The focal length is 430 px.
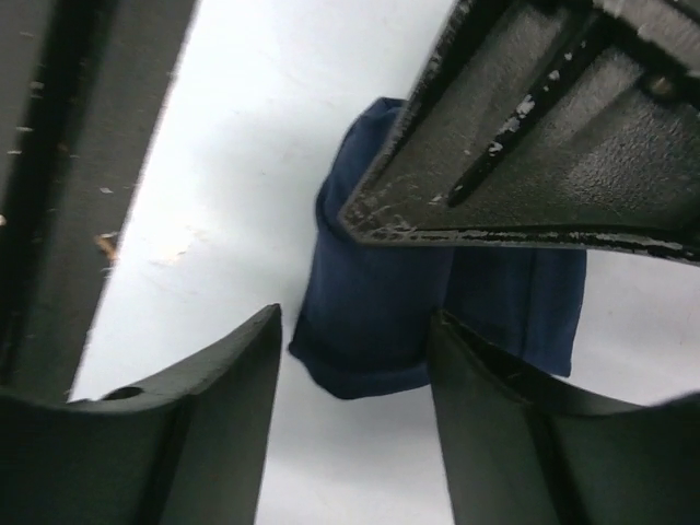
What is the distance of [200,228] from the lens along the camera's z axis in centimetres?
15.0

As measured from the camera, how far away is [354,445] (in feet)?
0.60

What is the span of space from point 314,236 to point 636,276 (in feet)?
0.45

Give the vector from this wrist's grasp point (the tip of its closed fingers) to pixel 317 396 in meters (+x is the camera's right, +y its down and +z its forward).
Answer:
(-0.014, 0.036, 0.024)

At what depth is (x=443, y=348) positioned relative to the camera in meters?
0.12

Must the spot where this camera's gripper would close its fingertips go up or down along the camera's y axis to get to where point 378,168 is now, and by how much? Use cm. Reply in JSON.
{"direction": "up", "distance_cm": 4.1}

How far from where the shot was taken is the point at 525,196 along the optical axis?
8.9cm

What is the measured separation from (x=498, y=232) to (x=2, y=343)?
0.18 m

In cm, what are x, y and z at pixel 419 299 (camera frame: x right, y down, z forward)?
(2.0, 1.0, 13.3)

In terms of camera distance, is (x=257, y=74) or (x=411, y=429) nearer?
(x=257, y=74)

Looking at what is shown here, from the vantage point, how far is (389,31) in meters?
0.14

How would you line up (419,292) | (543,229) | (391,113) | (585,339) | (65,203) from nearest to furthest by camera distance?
1. (543,229)
2. (391,113)
3. (419,292)
4. (65,203)
5. (585,339)

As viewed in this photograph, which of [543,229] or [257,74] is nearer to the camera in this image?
[543,229]

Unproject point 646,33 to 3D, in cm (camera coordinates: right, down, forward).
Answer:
(4.3, -3.5, 6.3)

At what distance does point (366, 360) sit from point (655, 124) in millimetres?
98

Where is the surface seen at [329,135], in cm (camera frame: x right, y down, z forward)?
(-0.9, -4.5, 14.8)

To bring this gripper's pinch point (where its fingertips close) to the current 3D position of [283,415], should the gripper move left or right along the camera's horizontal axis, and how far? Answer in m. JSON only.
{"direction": "left", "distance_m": 0.028}

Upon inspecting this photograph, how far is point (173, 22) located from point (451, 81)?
107mm

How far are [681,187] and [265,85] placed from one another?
0.12 meters

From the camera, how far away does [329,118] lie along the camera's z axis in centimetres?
14.6

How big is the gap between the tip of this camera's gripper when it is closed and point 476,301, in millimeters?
45

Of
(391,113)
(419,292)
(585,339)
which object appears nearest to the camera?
(391,113)

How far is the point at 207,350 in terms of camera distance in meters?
0.10

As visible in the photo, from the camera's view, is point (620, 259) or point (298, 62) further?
point (620, 259)

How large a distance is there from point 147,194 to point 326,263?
0.221 ft

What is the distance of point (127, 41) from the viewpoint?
0.14 m

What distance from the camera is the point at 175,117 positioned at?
0.459 feet
